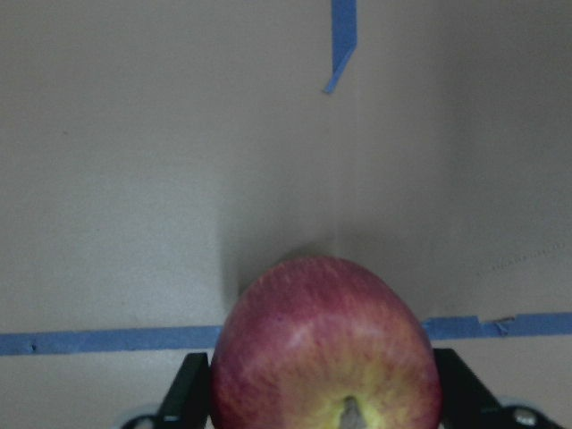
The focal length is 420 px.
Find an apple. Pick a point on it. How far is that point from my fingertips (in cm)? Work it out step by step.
Where the fingertips would meet: pixel (318, 364), depth ≈ 16.0 cm
Apple: pixel (320, 349), depth ≈ 12.8 cm
Forward = object depth - fingertip depth = 12.8 - 16.0 = -3.2 cm
Right of the fingertips ≈ -0.2 cm
Down from the fingertips ≈ -1.6 cm
Distance = √(forward² + right² + down²) = √((-3.2)² + (-0.2)² + (-1.6)²) = 3.6 cm
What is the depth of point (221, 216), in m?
0.17
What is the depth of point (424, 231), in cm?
17.2
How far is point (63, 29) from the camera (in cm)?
16.5
